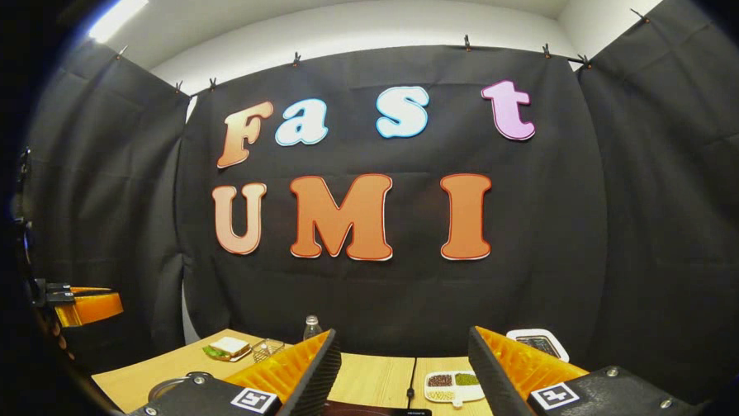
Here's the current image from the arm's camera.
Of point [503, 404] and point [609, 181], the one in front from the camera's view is point [503, 404].
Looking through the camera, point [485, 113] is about 80.9 centimetres away.
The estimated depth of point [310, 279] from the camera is 86.8 centimetres.
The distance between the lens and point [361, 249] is 84.3 centimetres.
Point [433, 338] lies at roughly 76.6 centimetres from the camera.
